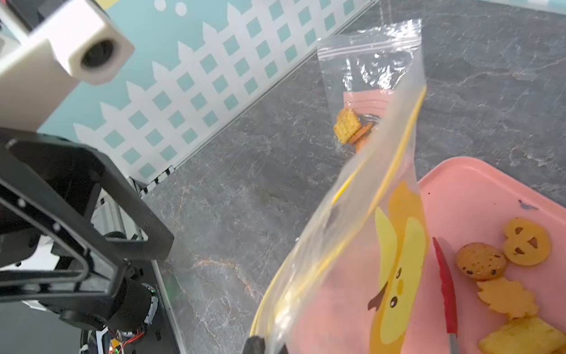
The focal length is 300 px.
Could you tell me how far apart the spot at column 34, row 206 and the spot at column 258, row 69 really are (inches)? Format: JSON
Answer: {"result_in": 24.7}
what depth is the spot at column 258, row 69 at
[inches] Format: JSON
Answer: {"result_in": 27.6}
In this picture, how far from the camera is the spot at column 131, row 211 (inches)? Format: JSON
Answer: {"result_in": 7.2}
